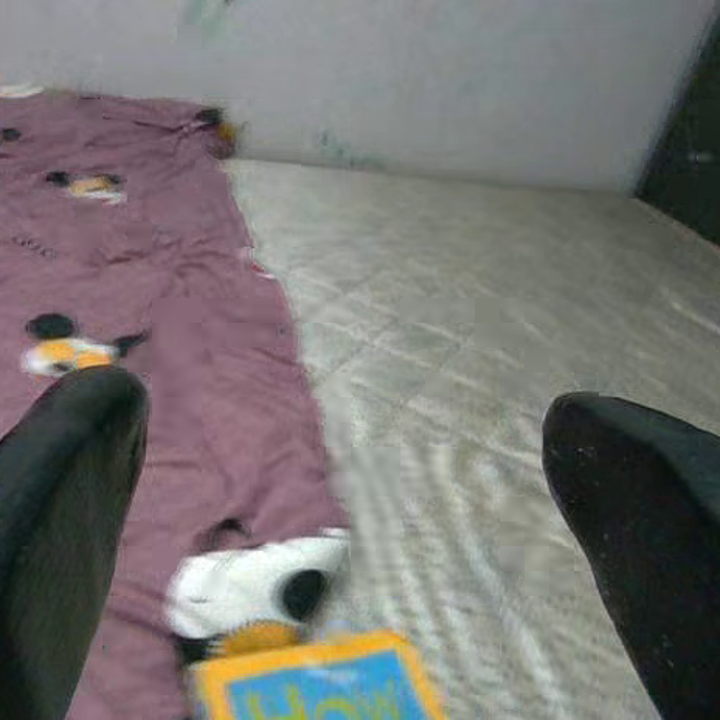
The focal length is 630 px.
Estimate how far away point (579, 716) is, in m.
0.459
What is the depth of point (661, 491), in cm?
7.2
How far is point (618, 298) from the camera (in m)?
1.108
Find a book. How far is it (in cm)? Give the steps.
Position in the image: (326, 699)
Edge pixels: (191, 683), (432, 683)
Apparent size = 432 - 191 = 241 px
Actual size: about 17.3 cm
Distance from the camera = focal length * actual size / apparent size = 630 * 17.3 / 241 = 45.2 cm
